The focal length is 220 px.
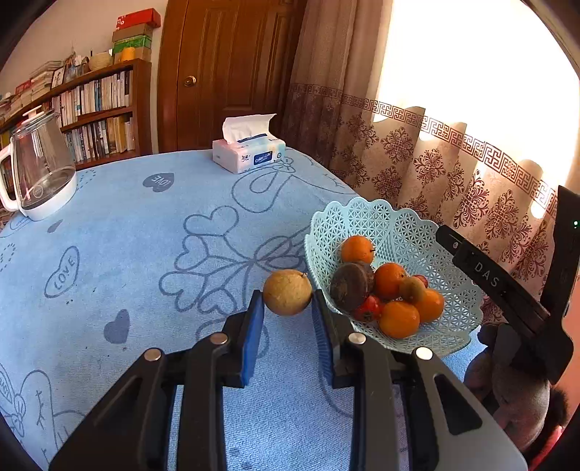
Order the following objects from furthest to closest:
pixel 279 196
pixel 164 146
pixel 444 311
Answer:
1. pixel 164 146
2. pixel 279 196
3. pixel 444 311

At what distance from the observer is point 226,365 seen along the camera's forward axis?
69mm

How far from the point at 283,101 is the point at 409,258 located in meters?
1.307

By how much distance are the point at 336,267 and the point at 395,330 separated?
99 millimetres

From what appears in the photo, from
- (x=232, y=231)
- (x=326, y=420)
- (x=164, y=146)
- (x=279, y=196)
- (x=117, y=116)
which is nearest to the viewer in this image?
(x=326, y=420)

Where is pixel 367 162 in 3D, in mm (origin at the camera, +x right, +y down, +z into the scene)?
(303, -290, 772)

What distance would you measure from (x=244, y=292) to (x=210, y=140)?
51.21 inches

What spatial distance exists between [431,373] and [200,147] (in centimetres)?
146.9

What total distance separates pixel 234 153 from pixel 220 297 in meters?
0.274

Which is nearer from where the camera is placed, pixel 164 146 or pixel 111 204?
pixel 111 204

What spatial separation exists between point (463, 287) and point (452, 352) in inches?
4.46

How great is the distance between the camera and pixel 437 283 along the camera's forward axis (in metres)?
0.233

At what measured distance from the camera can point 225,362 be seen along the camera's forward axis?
2.74 inches

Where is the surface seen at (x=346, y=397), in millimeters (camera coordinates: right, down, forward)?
(47, 127, 142)

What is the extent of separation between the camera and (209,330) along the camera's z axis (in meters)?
0.172

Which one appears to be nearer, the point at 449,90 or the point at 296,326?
the point at 296,326

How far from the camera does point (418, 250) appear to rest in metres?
0.269

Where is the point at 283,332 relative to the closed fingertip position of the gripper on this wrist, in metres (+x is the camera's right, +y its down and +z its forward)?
(-0.003, 0.047, 0.053)

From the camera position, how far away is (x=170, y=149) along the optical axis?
46.49 inches

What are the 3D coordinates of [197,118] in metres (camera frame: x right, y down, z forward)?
(-0.542, -0.728, 1.124)

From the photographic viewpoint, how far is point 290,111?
103.9cm

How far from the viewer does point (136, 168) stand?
1.214 feet

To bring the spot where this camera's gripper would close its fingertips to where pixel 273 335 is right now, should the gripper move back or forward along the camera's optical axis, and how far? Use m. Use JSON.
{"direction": "forward", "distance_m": 0.050}

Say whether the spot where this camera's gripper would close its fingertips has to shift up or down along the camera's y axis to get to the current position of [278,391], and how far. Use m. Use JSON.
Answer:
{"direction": "down", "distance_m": 0.082}

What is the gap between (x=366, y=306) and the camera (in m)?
0.187

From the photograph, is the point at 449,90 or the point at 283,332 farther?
the point at 449,90

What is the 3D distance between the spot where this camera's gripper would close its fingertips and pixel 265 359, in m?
0.072
